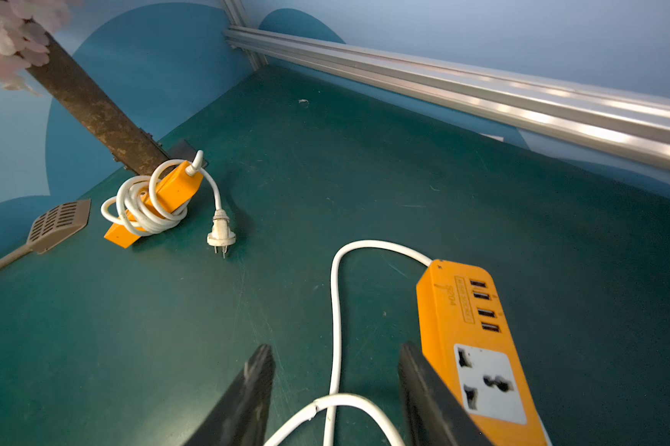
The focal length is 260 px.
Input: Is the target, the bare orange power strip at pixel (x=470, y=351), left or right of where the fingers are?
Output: right
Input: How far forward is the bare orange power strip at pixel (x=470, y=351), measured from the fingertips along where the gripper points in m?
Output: 0.040 m
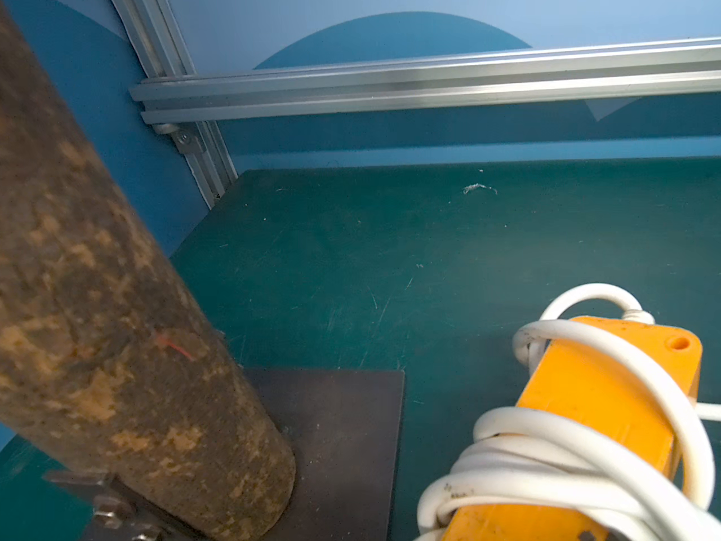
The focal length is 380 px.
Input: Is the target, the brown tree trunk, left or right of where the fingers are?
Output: left
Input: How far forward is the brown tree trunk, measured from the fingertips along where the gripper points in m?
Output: 0.007 m
